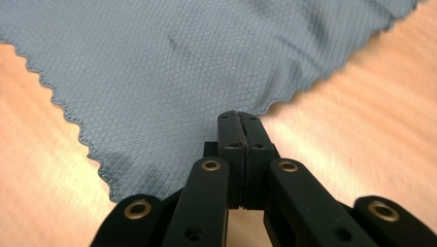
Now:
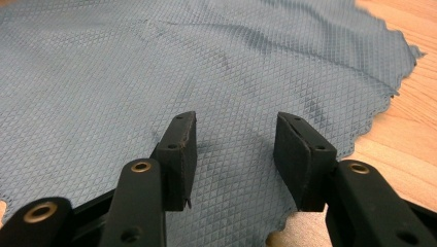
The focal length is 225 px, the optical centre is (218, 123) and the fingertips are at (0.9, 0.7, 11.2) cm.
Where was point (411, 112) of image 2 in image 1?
[403, 44]
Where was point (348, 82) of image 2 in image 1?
[354, 2]
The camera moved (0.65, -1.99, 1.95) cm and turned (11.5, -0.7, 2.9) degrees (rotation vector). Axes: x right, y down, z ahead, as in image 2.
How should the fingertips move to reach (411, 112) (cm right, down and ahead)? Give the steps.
Match in image 1: (403, 44)
Lens distortion: small, but there's too little parallax to triangulate reliably
Depth by eye ≈ 12.3 cm
Right of the camera = (x - centre x) · depth / focal length = (411 - 218) · 12.3 / 225 = 10.6 cm
Down from the camera = (y - centre y) · depth / focal length = (112 - 123) · 12.3 / 225 = -0.6 cm
From the fingertips = (right, down, depth) - fingertips = (10.6, -0.6, 12.3) - (0.9, 0.7, 11.2) = (9.7, -1.3, 1.1) cm
Is that point where the fingertips would close? no
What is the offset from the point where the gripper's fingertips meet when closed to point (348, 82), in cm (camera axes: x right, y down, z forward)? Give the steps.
Match in image 1: (354, 2)
Lens distortion: too large to triangulate
Depth by eye ≈ 12.3 cm
Right of the camera = (x - centre x) · depth / focal length = (348 - 218) · 12.3 / 225 = 7.1 cm
Down from the camera = (y - centre y) · depth / focal length = (82 - 123) · 12.3 / 225 = -2.2 cm
From the fingertips = (right, down, depth) - fingertips = (7.1, -2.2, 12.3) - (0.9, 0.7, 11.2) = (6.2, -2.9, 1.1) cm
Is that point where the fingertips would close? no
